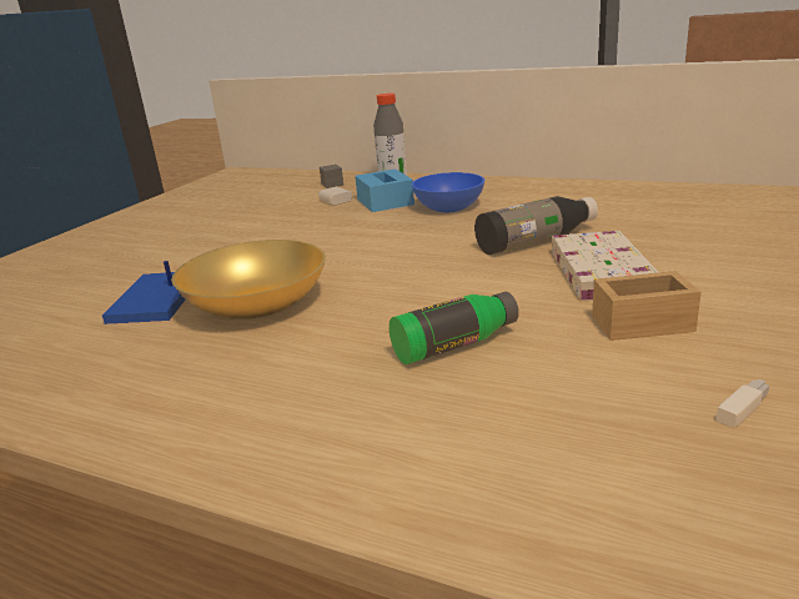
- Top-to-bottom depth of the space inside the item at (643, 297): 1.2in
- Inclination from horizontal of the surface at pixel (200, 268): 61°
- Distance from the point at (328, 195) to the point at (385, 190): 4.0in
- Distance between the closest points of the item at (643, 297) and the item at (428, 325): 2.9in
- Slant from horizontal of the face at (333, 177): 90°
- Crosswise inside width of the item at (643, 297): 1.3in
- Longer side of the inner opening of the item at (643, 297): 2.4in
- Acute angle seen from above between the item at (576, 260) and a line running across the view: 90°
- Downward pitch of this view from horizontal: 25°
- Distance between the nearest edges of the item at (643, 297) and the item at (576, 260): 1.1in
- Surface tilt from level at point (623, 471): 0°
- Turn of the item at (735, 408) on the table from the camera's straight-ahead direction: 52°
